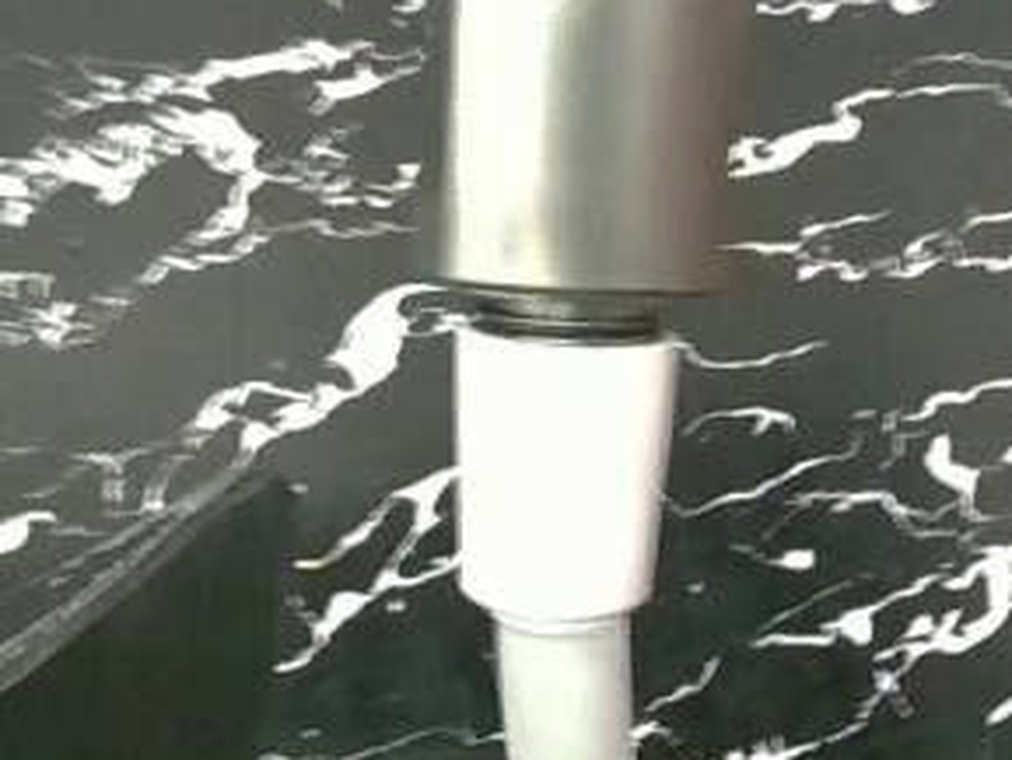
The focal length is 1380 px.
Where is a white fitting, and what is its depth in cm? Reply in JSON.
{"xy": [558, 422], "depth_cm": 13.4}
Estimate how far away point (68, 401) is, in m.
0.340
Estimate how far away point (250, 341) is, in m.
0.353
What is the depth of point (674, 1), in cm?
13.0
